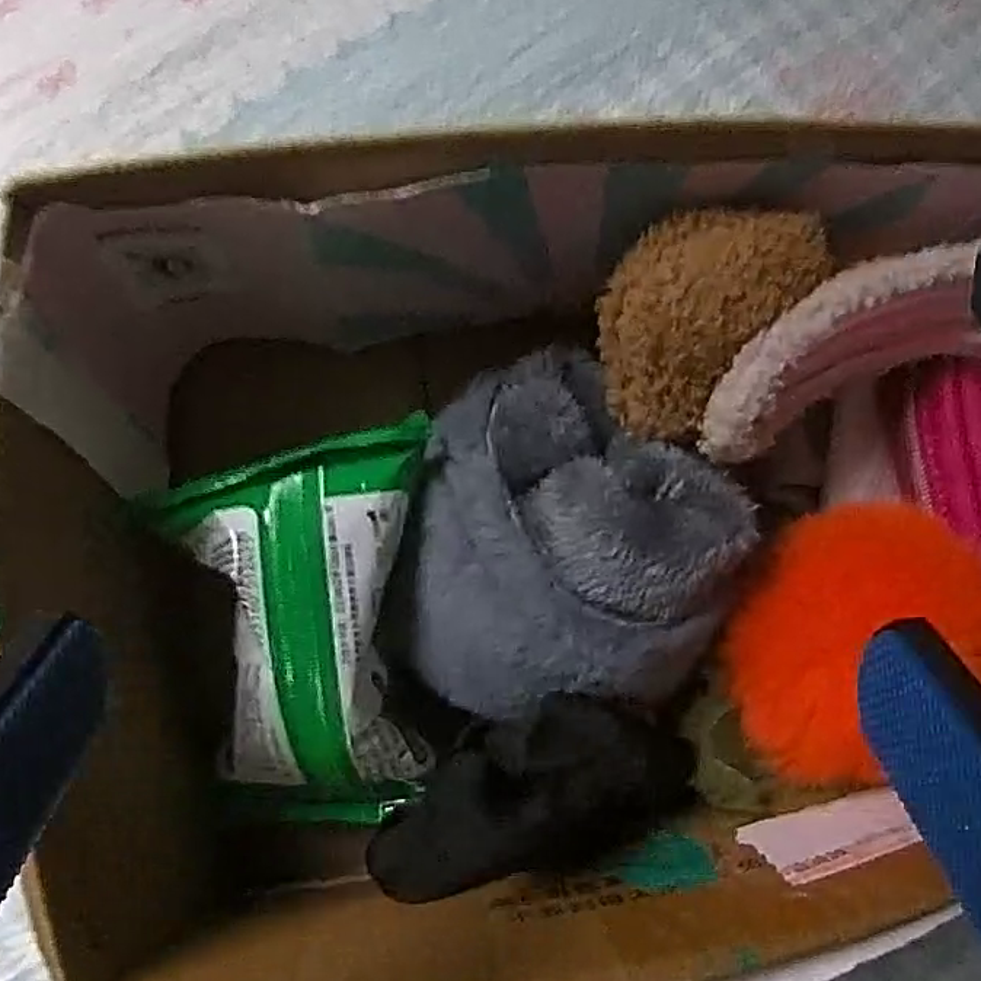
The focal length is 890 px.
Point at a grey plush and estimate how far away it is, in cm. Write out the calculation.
Location: (577, 556)
Opposite edges: (422, 487), (723, 617)
Size in the image = sqrt((723 - 422)^2 + (617 - 487)^2) = 328 px
Physical size ≈ 6.7 cm
Distance = focal length * physical size / size in the image = 890 * 6.7 / 328 = 18.2 cm
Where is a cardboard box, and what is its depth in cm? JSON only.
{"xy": [149, 938], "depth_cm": 14.4}
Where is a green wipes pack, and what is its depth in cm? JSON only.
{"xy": [303, 530], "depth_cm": 17.8}
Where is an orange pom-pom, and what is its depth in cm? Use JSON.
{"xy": [868, 543], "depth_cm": 17.1}
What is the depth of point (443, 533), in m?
0.180
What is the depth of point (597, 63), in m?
0.301
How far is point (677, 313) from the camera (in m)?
0.177
